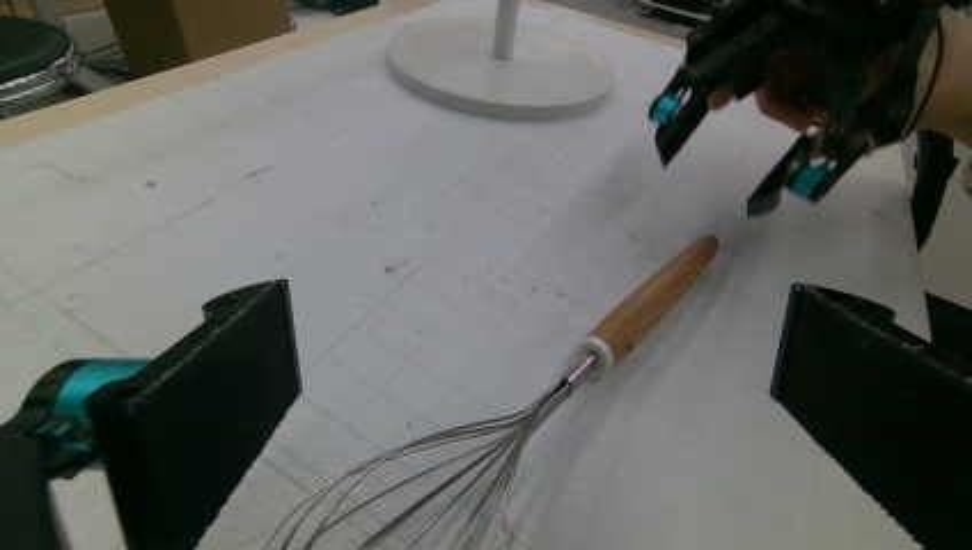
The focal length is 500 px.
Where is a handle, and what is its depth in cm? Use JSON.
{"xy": [649, 303], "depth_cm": 23.3}
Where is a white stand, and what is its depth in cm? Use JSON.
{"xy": [537, 81], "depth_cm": 42.9}
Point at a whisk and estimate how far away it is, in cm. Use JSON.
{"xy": [429, 503], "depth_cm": 17.4}
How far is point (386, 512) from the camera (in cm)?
17.0
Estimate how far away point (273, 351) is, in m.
0.08
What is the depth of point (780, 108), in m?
0.29
